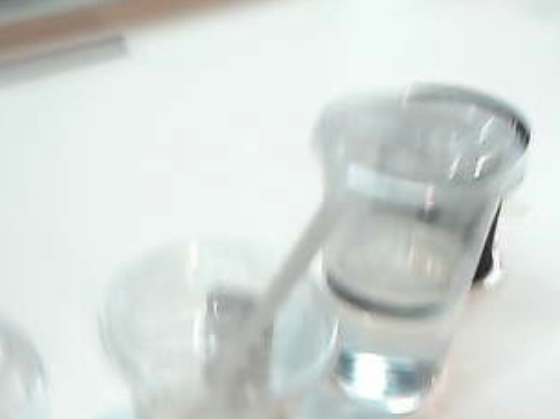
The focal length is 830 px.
Is it the spot at pixel (529, 116) or the spot at pixel (96, 324) that's farther from the camera? As for the spot at pixel (529, 116) and the spot at pixel (96, 324), the farther away is the spot at pixel (529, 116).
what depth is the straw at (285, 271) at
Roughly is fine. The straw at (285, 271) is at a depth of 35 centimeters.
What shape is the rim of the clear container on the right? Round, seen as an oval
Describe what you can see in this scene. Clear, see-through cups stand on a white surface, with one on the right and others toward the lower left. A thin pale stick-like object slants up across the front cup toward the one on the right. A brownish strip and a grey strip show at the top left.
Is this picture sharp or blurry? Blurry
please estimate depth for the spot at pixel (250, 28)
Roughly is fine. The spot at pixel (250, 28) lies at roughly 86 centimeters from the camera.
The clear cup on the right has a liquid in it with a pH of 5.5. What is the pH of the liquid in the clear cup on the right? The liquid in the clear cup on the right has a pH of 5.5.
